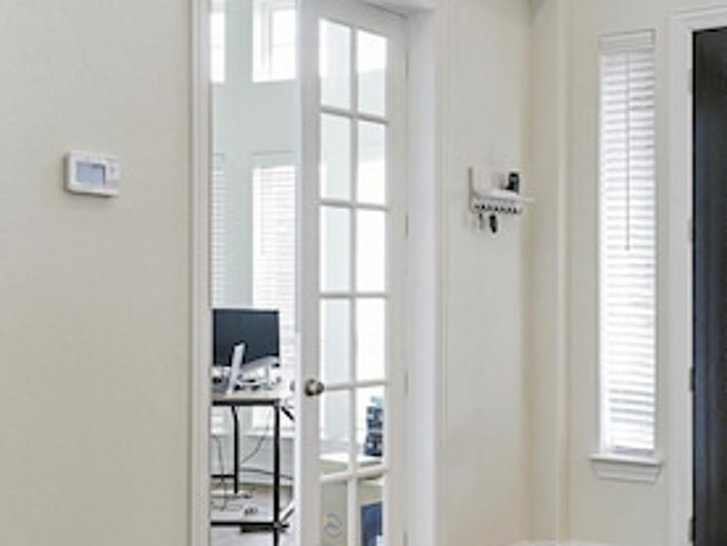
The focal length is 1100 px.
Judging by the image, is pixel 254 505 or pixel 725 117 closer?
pixel 725 117

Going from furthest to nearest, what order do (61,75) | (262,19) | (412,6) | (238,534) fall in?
(262,19) > (238,534) > (412,6) > (61,75)

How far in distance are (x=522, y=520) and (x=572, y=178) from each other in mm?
1519

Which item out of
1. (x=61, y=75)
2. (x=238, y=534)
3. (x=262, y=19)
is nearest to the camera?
(x=61, y=75)

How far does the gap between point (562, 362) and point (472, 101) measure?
1201 millimetres

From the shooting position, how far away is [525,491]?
4763 mm

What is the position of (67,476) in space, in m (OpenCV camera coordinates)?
(-0.73, 0.51, 2.86)

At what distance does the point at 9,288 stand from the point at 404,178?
1.88 m

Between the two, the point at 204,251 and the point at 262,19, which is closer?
the point at 204,251

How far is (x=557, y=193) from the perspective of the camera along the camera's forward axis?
187 inches

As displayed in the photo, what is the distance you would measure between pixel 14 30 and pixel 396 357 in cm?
197

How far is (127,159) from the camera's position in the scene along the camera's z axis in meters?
3.02

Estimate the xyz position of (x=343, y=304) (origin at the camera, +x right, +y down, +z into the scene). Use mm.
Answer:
(-64, 115, 4018)

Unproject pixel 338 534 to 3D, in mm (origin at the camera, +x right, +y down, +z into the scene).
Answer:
(-83, 936, 3970)

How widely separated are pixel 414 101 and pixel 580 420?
157cm

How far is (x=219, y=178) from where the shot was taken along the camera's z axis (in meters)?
7.40

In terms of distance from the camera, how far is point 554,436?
4.72 meters

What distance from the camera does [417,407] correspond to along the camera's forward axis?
13.9 feet

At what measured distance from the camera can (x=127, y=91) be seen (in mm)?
3028

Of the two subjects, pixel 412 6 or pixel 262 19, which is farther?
pixel 262 19

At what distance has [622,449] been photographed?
15.1 feet

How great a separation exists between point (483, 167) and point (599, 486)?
146cm

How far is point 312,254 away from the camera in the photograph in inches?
152
